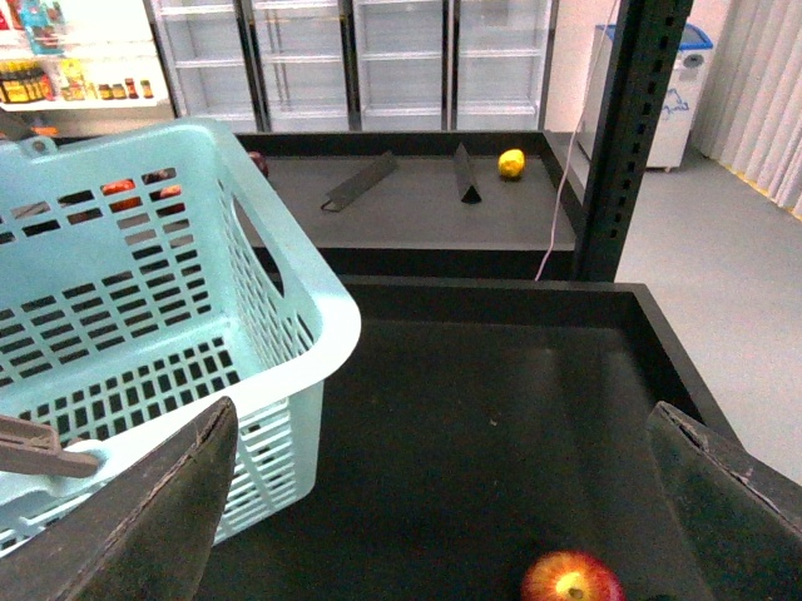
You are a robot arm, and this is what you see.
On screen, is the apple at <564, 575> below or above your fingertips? Below
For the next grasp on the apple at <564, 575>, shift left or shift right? Right
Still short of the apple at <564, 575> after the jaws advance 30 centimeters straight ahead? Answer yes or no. No
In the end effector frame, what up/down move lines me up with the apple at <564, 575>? 32.3 centimeters down
